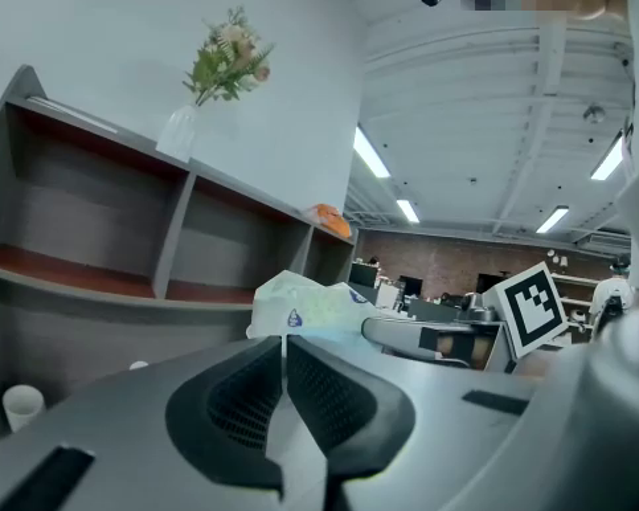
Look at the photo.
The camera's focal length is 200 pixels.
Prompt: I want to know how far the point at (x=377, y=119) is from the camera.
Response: approx. 208.8cm

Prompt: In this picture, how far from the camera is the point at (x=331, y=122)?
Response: approx. 72.6cm

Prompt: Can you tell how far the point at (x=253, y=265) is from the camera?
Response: approx. 53.1cm

